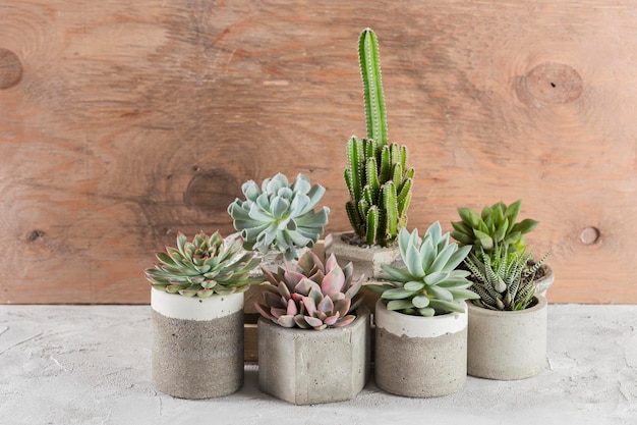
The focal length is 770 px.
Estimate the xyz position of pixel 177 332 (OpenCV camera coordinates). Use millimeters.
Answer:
(-156, 133, 856)

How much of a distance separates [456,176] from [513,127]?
4.4 inches

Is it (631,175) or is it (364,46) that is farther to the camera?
(631,175)

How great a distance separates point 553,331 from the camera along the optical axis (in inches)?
43.1

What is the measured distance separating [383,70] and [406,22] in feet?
0.25

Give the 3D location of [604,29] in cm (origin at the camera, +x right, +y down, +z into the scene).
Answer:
(43, -27, 115)

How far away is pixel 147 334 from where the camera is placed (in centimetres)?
107

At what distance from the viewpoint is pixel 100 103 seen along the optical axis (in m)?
1.15

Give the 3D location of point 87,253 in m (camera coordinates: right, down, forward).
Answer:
(-0.36, 0.06, 1.19)

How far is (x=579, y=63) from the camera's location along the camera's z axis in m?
1.16

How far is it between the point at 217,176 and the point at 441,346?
0.47 meters

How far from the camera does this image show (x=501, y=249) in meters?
0.96

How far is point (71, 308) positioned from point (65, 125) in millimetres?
279

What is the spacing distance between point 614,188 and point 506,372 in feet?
1.37

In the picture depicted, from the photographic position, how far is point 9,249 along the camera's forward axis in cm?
119

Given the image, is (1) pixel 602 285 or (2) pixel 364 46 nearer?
(2) pixel 364 46

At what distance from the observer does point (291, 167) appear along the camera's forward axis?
1.18 m

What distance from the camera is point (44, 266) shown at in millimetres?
1195

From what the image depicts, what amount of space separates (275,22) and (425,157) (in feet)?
0.99

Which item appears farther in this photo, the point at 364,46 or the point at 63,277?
the point at 63,277

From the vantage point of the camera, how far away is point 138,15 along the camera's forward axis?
113 centimetres
